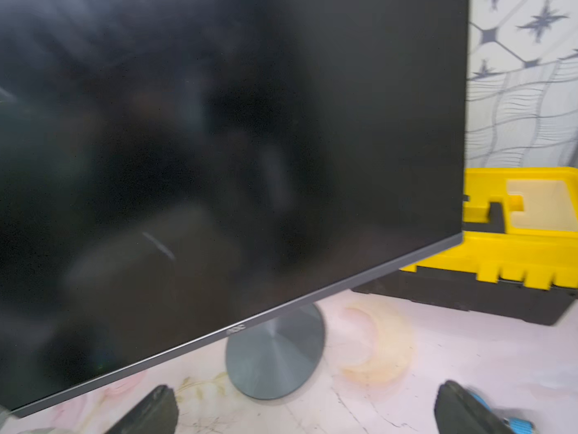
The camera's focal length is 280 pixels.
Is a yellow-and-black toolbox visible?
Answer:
yes
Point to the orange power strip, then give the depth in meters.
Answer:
no orange power strip in view
